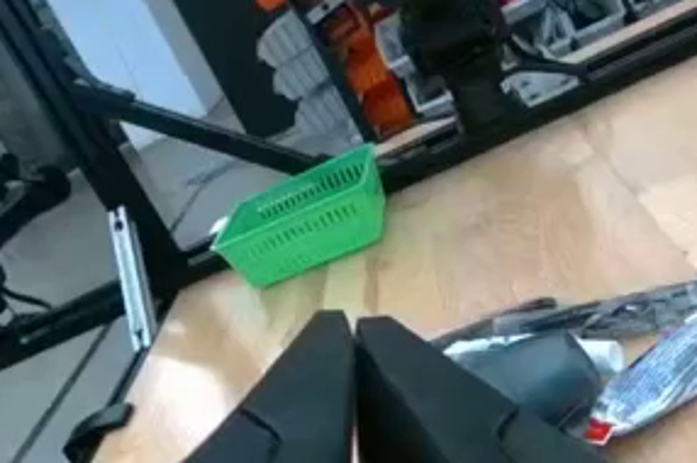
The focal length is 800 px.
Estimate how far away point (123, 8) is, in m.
4.407
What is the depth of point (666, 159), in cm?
54.8
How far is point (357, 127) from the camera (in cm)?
255.7
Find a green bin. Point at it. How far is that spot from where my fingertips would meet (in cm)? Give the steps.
Where the fingertips would meet: at (344, 346), depth ≈ 10.9 cm
Green bin: at (318, 218), depth ≈ 67.4 cm
Ahead = object depth − fingertip depth = 67.4 − 10.9 = 56.5 cm
Right of the fingertips ≈ 3.2 cm
Down from the fingertips ≈ -1.2 cm
Straight-line distance = √(ahead² + right² + down²) = √(56.5² + 3.2² + (-1.2)²) = 56.6 cm
